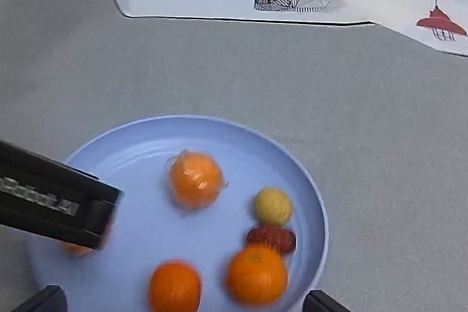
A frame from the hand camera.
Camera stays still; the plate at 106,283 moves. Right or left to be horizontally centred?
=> right
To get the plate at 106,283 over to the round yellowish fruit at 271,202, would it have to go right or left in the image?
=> right
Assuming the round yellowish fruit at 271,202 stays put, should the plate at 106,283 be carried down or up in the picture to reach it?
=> up
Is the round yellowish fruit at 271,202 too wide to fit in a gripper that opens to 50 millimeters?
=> no
